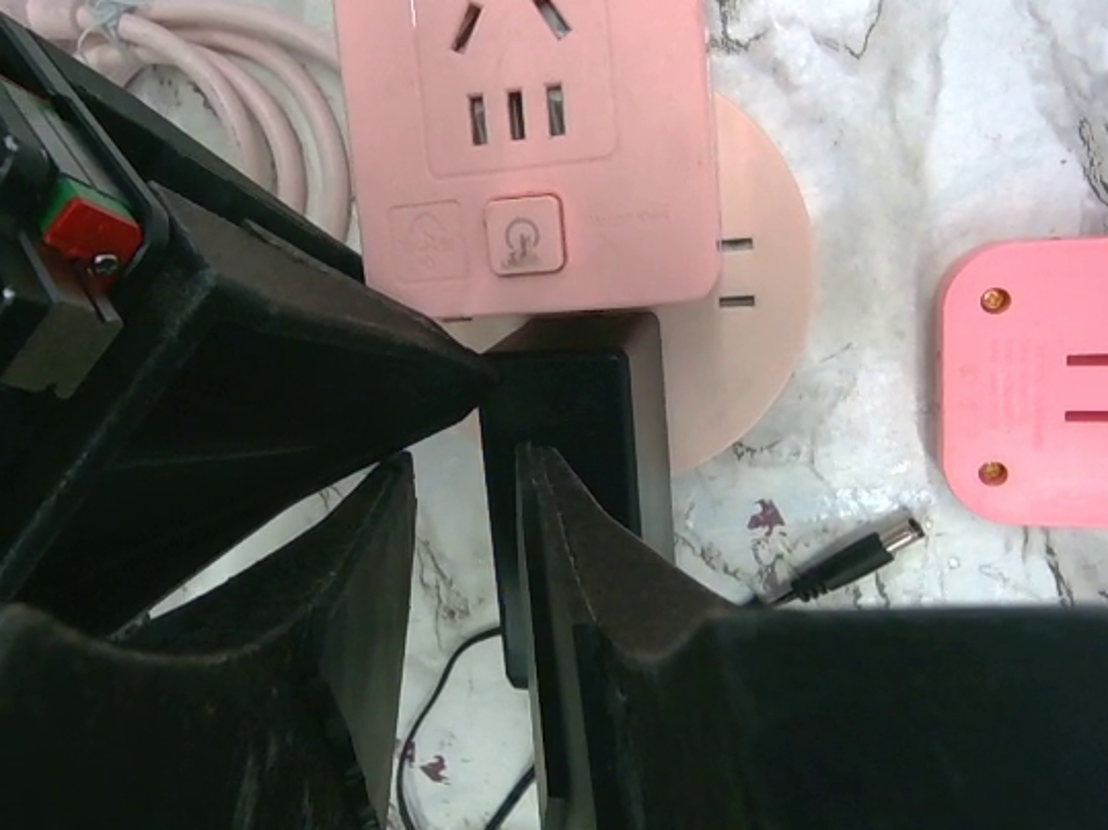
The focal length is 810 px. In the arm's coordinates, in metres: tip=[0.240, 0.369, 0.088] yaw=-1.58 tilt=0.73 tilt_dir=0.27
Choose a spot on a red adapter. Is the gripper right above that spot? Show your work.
Red adapter: pixel (1047, 325)
Where the gripper would land: (480, 458)
Offset right in the picture ≈ 0.114 m
Offset up in the picture ≈ 0.019 m
Picture right, in the arm's axes = (cos(yaw), sin(yaw)) = (cos(-1.58), sin(-1.58)) = (-0.009, -1.000)
Picture up, in the arm's axes = (-sin(yaw), cos(yaw)) = (1.000, -0.009)
Move = offset right * picture right + offset up * picture up = 0.114 * (-0.009, -1.000) + 0.019 * (1.000, -0.009) = (0.018, -0.114) m
Goal = tip + move = (0.240, 0.369) + (0.018, -0.114) = (0.258, 0.255) m
Distance to move = sqrt(0.018^2 + (-0.114)^2) = 0.115 m
Lined up (within 0.02 m)? 0.115 >= 0.02, so no
